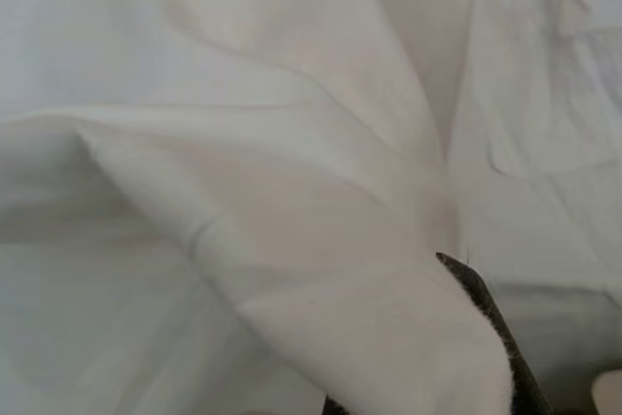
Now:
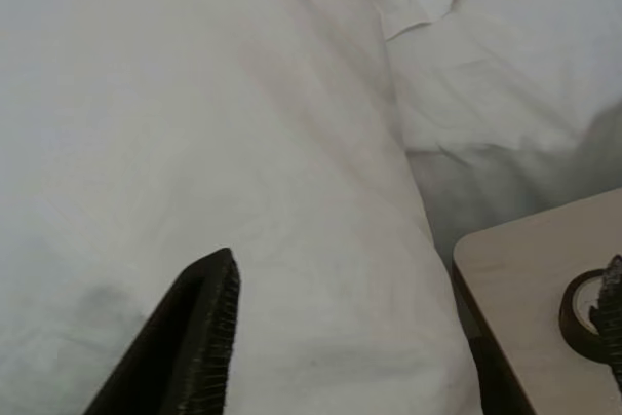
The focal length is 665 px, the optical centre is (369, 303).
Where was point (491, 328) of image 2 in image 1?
out of view
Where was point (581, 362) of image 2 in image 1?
out of view
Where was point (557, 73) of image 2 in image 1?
out of view
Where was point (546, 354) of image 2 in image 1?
out of view
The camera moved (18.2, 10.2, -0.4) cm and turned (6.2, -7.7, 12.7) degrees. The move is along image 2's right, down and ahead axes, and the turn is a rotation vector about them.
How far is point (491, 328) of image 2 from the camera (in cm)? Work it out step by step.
Same point in image 1: out of view, so can't triangulate
Depth by eye ≈ 40.6 cm
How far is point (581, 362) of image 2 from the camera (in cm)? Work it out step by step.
Same point in image 1: out of view, so can't triangulate
Depth by eye ≈ 38.4 cm
